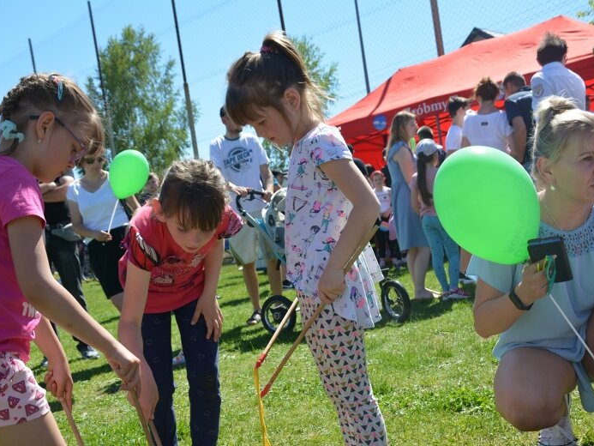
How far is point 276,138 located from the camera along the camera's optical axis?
264 centimetres

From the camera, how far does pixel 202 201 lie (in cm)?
263

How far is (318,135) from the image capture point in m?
2.54

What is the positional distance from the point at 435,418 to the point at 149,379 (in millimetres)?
1388

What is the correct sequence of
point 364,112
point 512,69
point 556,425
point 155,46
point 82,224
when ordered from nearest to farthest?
point 556,425 → point 82,224 → point 512,69 → point 364,112 → point 155,46

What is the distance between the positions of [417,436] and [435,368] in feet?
3.42

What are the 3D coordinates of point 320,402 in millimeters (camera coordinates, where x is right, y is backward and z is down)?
(129, -3886, 1004)

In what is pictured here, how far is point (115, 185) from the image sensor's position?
17.2 feet

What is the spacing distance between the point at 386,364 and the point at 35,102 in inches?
114

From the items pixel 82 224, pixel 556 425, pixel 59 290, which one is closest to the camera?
pixel 59 290

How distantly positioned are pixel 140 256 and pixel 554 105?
5.45 ft

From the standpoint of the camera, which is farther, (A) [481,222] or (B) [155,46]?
(B) [155,46]

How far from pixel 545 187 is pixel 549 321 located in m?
0.48

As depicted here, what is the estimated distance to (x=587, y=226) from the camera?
247 centimetres

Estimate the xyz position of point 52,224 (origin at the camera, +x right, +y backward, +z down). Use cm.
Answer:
(-216, -610, 1)

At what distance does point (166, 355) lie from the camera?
3.02 metres

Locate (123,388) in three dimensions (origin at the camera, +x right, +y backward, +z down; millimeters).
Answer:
(-562, -2233, 536)

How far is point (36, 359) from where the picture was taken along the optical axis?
285 inches

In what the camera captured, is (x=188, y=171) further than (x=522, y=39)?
No

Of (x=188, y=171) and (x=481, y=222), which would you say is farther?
(x=188, y=171)

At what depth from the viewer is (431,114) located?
1073 cm

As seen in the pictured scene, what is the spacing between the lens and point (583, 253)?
2.44 metres

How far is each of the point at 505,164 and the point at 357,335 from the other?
849 mm
